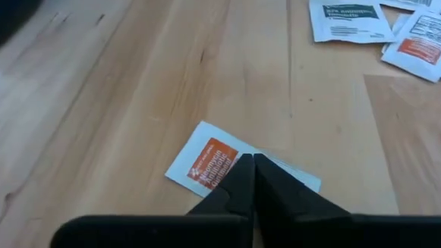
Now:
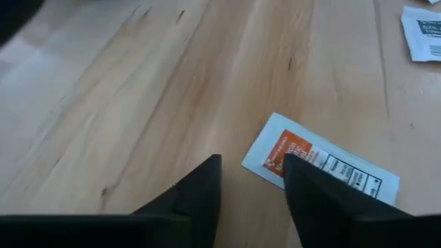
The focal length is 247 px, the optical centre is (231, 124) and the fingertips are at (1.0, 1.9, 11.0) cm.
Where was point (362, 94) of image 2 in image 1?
[268, 77]
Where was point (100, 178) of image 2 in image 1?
[4, 184]
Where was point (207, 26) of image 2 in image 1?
[126, 28]
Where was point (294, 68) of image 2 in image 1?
[206, 60]
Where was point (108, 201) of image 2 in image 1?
[11, 205]
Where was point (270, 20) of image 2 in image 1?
[187, 16]
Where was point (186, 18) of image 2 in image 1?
[105, 21]
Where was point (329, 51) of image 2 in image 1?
[240, 41]
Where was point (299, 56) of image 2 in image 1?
[212, 48]
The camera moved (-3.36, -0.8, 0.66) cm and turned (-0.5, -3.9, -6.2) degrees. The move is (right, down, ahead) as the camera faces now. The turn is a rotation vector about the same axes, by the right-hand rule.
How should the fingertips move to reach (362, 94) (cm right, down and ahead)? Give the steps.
Match in image 1: (268, 77)
Lens distortion: small
With the camera's turn undone = (268, 77) rotated by (0.5, 3.9, 6.2) degrees = (291, 79)
Parallax in x = 291 - 362 = -71 px
Pixels from centre = 291 - 231 = 60 px
Depth = (focal length * move right - pixels from centre * move ahead) / parallax = (247 * (-3.36) - 60 * 0.66) / (-71) = (-829.92 - 39.6) / (-71) = -869.52 / (-71) = 12.2 cm
Right of the camera = (x - centre x) * depth / focal length = (362 - 231) * 12.2 / 247 = 6.5 cm
Down from the camera = (y - centre y) * depth / focal length = (94 - 124) * 12.2 / 247 = -1.5 cm
Offset = (right, down, depth) - fingertips = (6.5, -1.5, 12.2) - (1.0, 1.9, 11.0) = (5.5, -3.4, 1.2) cm
Between the fingers? no
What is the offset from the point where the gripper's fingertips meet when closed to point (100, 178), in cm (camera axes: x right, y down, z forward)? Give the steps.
Match in image 1: (4, 184)
Lens distortion: small
With the camera's turn undone = (4, 184) rotated by (0.5, 3.9, 6.2) degrees = (29, 156)
Parallax in x = 29 - 100 = -71 px
Pixels from centre = 29 - 231 = -202 px
Depth = (focal length * move right - pixels from centre * move ahead) / parallax = (247 * (-3.36) - (-202) * 0.66) / (-71) = (-829.92 - (-133.32)) / (-71) = -696.6 / (-71) = 9.8 cm
Right of the camera = (x - centre x) * depth / focal length = (100 - 231) * 9.8 / 247 = -5.2 cm
Down from the camera = (y - centre y) * depth / focal length = (178 - 124) * 9.8 / 247 = 2.1 cm
Offset = (right, down, depth) - fingertips = (-5.2, 2.1, 9.8) - (1.0, 1.9, 11.0) = (-6.2, 0.2, -1.2) cm
Between the fingers? no
